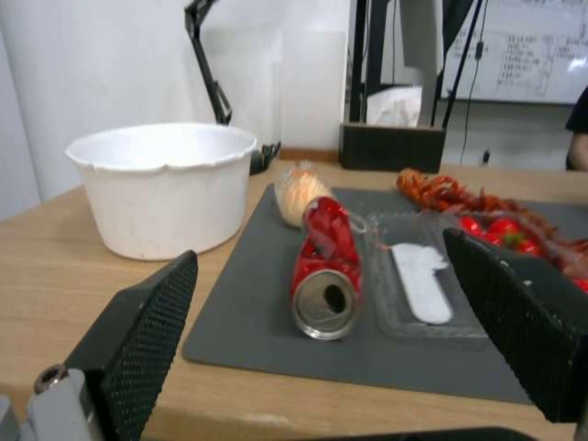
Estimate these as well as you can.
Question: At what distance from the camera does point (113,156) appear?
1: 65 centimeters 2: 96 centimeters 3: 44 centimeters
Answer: 3

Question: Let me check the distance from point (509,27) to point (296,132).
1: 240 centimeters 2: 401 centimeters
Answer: 1

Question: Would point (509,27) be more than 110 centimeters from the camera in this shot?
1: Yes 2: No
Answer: 1

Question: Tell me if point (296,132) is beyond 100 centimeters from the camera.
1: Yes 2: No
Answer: 2

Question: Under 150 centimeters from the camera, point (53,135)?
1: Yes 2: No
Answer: 1

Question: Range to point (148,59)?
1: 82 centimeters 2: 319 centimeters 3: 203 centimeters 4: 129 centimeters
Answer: 1

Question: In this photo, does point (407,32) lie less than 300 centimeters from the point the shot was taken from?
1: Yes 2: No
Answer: 1

